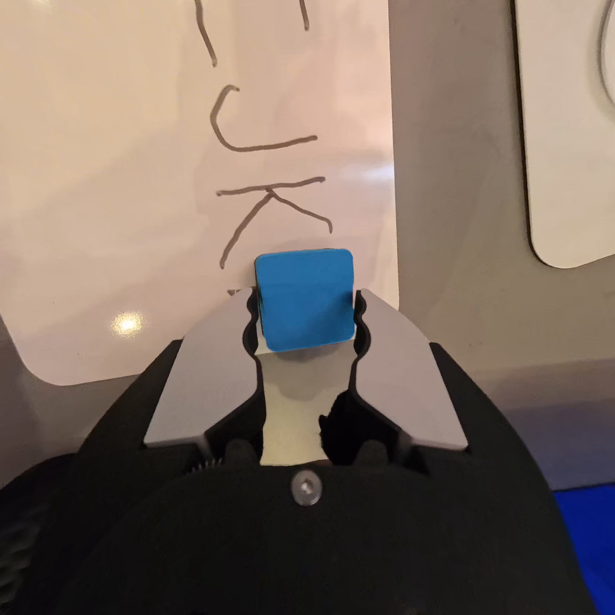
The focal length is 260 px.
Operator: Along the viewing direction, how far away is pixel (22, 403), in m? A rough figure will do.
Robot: around 0.16 metres
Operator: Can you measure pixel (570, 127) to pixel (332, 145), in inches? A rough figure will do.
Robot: around 5 inches
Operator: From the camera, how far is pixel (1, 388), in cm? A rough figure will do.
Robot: around 15 centimetres
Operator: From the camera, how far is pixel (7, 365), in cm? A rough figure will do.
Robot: around 15 centimetres
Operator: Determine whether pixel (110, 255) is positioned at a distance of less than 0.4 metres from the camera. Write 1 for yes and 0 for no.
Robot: 1
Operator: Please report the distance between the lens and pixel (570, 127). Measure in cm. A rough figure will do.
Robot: around 15 centimetres
